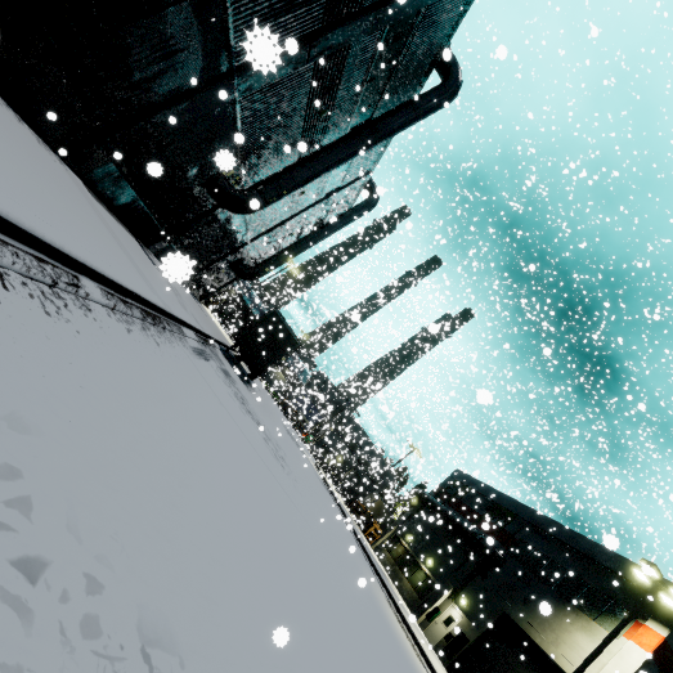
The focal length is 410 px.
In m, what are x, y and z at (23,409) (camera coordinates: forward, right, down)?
(2.71, -1.95, 0.47)

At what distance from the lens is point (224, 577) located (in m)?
3.81

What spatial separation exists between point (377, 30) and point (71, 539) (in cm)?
1642

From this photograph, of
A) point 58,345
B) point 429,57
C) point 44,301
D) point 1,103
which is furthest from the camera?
point 429,57

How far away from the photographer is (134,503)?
3162 millimetres

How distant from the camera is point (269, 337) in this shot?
80.5 feet

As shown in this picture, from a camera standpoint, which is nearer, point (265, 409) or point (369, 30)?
point (369, 30)

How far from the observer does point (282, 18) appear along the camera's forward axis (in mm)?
10954

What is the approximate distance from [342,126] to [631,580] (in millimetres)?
26251

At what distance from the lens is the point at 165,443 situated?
476cm

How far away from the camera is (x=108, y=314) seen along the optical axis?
626cm

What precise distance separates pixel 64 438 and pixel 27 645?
58.9 inches

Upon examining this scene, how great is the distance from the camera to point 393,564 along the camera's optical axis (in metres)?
32.6

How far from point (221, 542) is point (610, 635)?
2026 centimetres

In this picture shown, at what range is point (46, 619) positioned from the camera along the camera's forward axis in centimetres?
183

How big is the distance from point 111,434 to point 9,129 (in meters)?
6.18

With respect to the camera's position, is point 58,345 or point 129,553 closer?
point 129,553

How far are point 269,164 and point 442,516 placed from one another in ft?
93.7

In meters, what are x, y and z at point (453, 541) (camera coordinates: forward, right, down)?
(30.58, 9.06, 15.73)

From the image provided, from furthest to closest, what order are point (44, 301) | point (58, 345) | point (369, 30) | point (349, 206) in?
point (349, 206)
point (369, 30)
point (44, 301)
point (58, 345)

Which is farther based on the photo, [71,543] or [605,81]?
[605,81]

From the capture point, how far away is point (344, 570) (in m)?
11.7

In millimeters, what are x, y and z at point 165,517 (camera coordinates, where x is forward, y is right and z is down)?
(3498, -1412, 1521)
